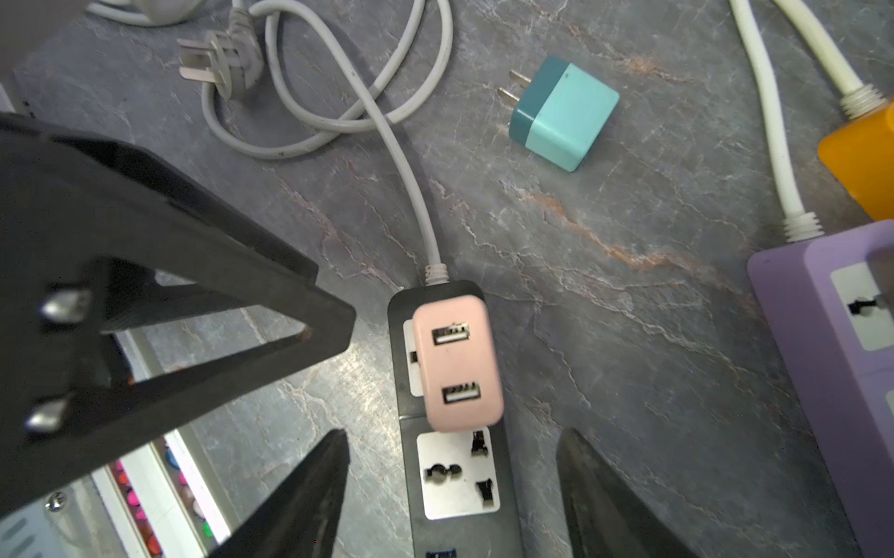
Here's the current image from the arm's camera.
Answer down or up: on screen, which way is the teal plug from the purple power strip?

Up

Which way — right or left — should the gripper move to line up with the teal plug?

Right

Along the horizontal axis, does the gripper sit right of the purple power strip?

No

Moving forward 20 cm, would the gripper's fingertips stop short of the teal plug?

No

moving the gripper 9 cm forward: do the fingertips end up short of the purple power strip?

No

